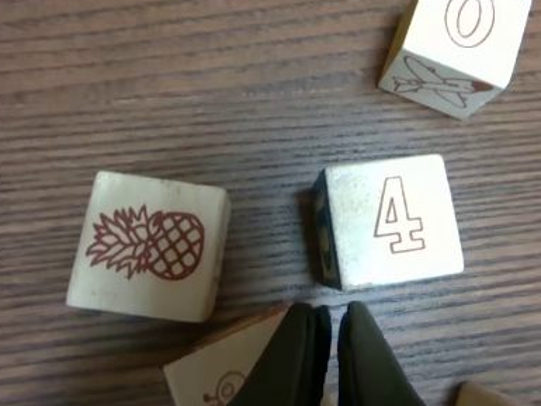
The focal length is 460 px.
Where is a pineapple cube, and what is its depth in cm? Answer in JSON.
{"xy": [149, 246], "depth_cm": 10.2}
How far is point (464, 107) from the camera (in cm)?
13.9
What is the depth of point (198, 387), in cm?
9.6
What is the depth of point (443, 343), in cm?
13.4
